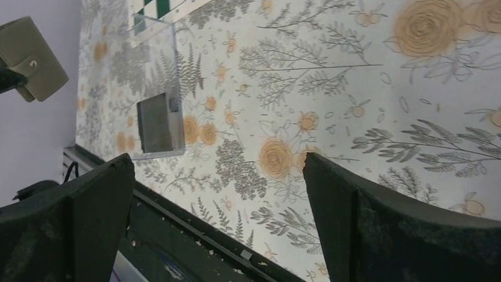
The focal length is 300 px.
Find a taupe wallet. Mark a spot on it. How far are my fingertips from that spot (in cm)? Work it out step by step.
Where the fingertips would meet: at (219, 156), depth: about 14.9 cm
Taupe wallet: at (14, 43), depth: about 39.6 cm
Forward = object depth - fingertip depth = 39.6 - 14.9 = 24.7 cm
Right of the fingertips: about -27.6 cm
Down from the fingertips: about -12.0 cm
Straight-line distance = sqrt(forward^2 + right^2 + down^2) = sqrt(24.7^2 + (-27.6)^2 + (-12.0)^2) = 38.9 cm
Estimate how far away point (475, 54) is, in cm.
19.4
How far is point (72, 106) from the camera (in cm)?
83.7
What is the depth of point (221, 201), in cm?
37.0
